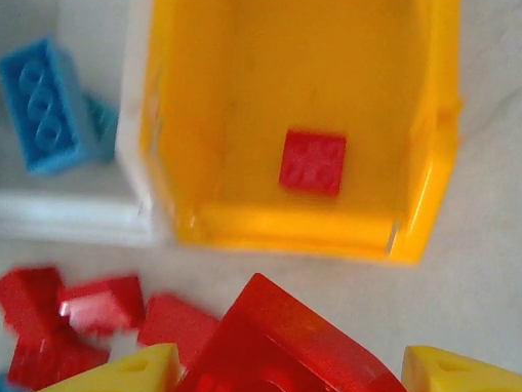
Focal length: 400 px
how far apart the studs-up red brick at <312, 158> and the blue brick at <45, 102>
(in mm) Format: JSON Answer: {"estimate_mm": 141}
what depth is the white bin at
(in mm) Format: JSON Answer: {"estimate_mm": 198}
I'm curious how long the blue brick at <45, 102> is. (in mm) Format: JSON Answer: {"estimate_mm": 66}
what is distance of the blue brick at <45, 102> to the camera
(in mm) Format: JSON Answer: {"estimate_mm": 206}
Does the width of the studs-up red brick at <312, 158> exceed 50 millimetres? Format: JSON Answer: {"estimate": false}
How wide is the blue brick at <45, 102>, for grasping purposes? (in mm) Format: JSON Answer: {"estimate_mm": 36}
